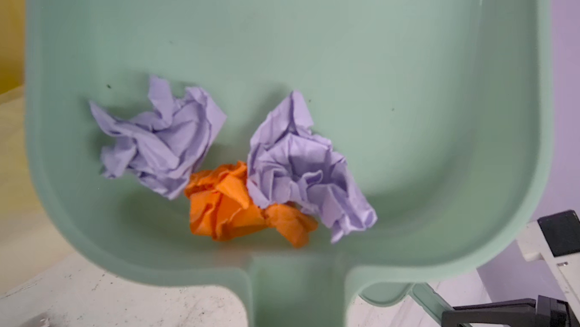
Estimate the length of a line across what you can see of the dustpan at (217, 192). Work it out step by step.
Physical size ≈ 13.0 cm
Opposite edges: (38, 192), (541, 192)
Apparent size = 541 − 38 = 503 px
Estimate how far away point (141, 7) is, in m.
0.096
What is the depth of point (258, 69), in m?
0.101
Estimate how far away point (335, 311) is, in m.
0.075
